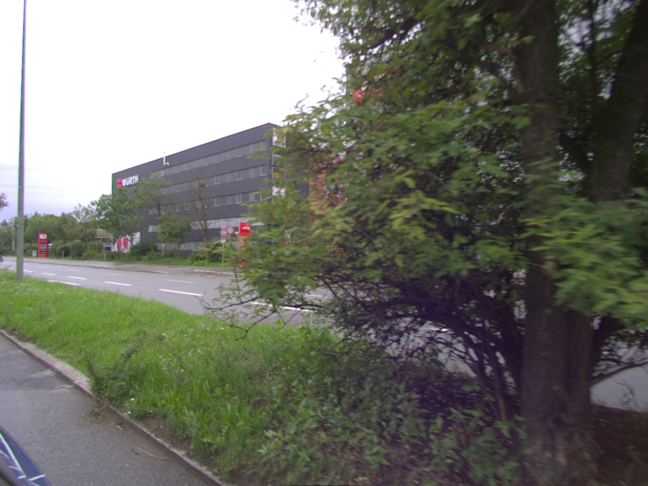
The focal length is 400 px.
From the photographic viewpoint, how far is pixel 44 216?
79390 millimetres

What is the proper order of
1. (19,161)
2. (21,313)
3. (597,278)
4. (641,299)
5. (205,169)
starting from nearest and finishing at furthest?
(597,278), (641,299), (21,313), (19,161), (205,169)

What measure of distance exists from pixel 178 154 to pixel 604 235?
49069 mm

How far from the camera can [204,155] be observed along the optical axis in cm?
4290

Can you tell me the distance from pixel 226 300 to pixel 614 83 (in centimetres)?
1054

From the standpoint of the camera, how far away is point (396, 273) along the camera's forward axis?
21.5 metres

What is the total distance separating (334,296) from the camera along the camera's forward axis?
13120 millimetres

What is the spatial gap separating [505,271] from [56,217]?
92664 mm

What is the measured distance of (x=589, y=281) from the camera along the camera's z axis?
4.93 ft

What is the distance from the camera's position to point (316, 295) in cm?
1337

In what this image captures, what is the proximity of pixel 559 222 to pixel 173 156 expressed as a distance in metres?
50.2

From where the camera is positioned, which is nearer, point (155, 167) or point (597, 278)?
point (597, 278)

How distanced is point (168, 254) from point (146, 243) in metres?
6.70

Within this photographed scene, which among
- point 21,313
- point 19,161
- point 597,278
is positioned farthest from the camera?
point 19,161

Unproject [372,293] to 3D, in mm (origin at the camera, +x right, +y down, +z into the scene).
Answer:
(1737, 1747, 14468)

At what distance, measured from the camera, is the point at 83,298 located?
815cm

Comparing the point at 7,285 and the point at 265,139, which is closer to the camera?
the point at 265,139

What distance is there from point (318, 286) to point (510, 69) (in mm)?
15660

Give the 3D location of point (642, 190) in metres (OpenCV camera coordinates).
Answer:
(1.37, -0.22, 1.73)

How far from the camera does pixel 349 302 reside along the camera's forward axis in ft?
38.6

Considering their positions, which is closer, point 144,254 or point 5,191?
point 5,191

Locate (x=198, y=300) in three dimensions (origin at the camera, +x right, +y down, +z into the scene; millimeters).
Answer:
(-3567, 1591, 11475)

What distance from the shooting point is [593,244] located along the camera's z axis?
1587mm
